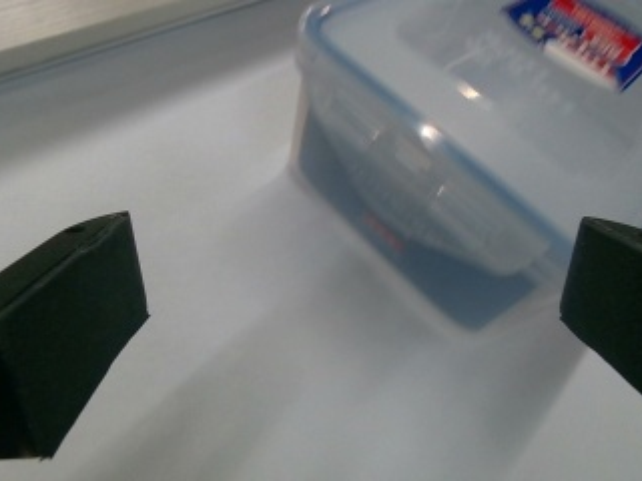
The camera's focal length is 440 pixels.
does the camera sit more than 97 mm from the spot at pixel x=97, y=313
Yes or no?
no
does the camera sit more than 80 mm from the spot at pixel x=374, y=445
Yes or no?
yes
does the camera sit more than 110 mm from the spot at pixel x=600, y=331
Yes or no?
no
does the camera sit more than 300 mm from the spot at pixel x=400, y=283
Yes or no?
no
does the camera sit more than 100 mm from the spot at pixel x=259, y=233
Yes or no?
yes
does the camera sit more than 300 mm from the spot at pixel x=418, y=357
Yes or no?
no
